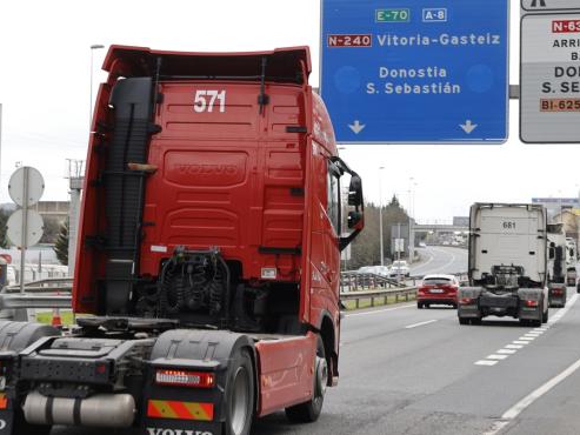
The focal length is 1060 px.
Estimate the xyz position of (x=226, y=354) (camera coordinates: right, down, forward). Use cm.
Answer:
(-45, 97, 753)

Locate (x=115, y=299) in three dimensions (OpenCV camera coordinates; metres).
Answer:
(-1.62, 0.76, 9.90)

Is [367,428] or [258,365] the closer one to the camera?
[258,365]

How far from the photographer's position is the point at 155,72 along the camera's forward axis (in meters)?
10.3

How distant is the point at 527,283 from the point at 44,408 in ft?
83.6

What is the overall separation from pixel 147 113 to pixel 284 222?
5.48 feet

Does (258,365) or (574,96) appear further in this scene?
(574,96)

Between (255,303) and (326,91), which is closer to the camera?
(255,303)

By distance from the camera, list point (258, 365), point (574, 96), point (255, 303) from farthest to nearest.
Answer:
point (574, 96)
point (255, 303)
point (258, 365)

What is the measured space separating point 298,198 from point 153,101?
5.54 ft

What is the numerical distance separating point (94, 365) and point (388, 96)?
13.3 metres

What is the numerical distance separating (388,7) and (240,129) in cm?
1006

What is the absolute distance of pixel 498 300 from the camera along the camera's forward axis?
30374 mm

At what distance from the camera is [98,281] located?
32.7ft

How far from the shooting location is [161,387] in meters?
7.50

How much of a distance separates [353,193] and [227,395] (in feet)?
12.3

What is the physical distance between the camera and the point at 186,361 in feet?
24.6

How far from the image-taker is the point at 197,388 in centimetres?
744

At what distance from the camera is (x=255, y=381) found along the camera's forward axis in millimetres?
8264

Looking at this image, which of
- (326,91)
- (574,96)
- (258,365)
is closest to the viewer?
(258,365)

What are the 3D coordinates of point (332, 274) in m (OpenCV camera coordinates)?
(0.42, 0.57, 10.67)

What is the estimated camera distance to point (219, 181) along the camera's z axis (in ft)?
32.4

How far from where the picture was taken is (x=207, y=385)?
7.40 metres
